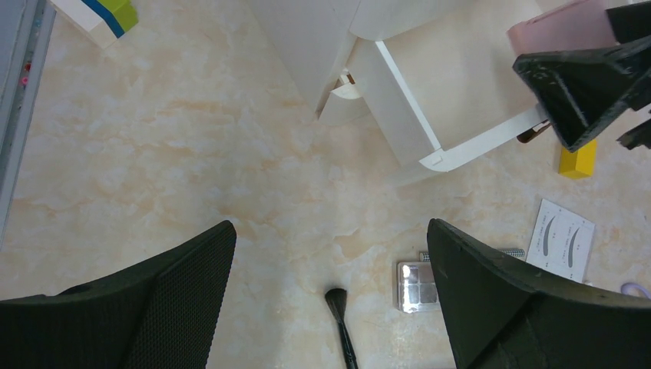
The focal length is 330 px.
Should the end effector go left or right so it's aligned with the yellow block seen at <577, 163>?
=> right
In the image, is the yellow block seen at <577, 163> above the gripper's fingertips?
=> yes
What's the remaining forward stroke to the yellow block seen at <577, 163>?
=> 19.8 centimetres
